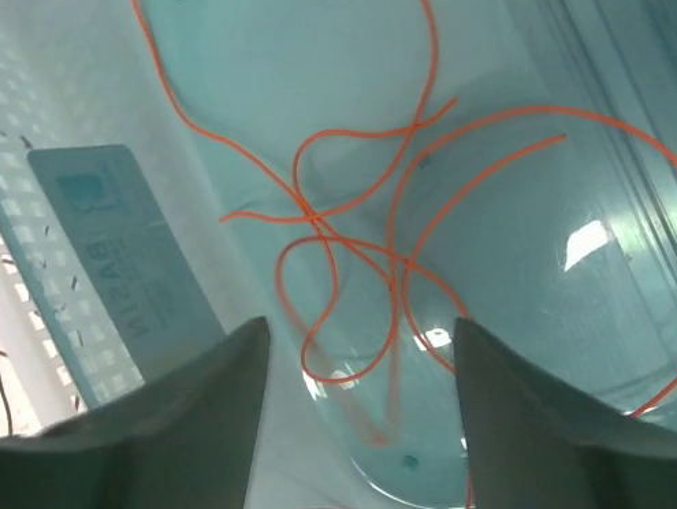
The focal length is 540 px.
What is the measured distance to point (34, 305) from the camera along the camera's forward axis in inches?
6.75

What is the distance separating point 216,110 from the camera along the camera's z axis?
0.837 feet

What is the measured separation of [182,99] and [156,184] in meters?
0.042

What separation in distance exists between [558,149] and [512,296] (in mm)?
63

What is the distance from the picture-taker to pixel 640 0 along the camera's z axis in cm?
19.4

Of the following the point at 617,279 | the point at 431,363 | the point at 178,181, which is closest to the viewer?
the point at 617,279

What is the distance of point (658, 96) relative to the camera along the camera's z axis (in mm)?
196

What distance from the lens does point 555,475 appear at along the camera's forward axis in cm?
6.5

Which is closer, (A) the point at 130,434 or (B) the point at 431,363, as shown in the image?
(A) the point at 130,434

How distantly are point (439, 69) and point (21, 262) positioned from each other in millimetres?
172

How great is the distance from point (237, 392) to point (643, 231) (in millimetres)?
176

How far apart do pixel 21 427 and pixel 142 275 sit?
0.176m

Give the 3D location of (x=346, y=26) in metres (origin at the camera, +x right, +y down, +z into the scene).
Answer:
(0.004, -0.098, 0.234)

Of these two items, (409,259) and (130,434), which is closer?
(130,434)

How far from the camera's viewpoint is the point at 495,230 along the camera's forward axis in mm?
223

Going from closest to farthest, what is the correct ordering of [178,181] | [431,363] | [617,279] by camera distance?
[617,279] < [431,363] < [178,181]

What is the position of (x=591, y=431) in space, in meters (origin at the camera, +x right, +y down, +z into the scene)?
(0.035, 0.025, 0.072)

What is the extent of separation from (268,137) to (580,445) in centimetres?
21.0

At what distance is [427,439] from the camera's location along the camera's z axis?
0.241m

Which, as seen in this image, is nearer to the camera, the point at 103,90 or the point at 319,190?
the point at 319,190

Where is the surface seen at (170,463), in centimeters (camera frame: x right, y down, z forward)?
(-2.2, 2.8, 7.1)

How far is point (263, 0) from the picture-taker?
244mm

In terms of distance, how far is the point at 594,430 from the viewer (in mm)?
73
